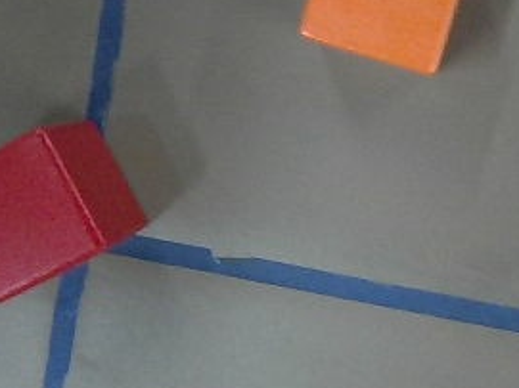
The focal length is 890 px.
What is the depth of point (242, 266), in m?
0.364
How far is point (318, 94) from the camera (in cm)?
35.5
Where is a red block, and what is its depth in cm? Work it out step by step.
Pixel: (46, 201)
Opposite edges: (5, 144), (71, 265)
Apparent span = √((71 - 5)² + (265 - 144)²) = 138 px
Physical span ≈ 4.8 cm
Distance = focal length · physical span / apparent span = 890 · 4.8 / 138 = 31.0 cm
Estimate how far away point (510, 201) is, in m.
0.356
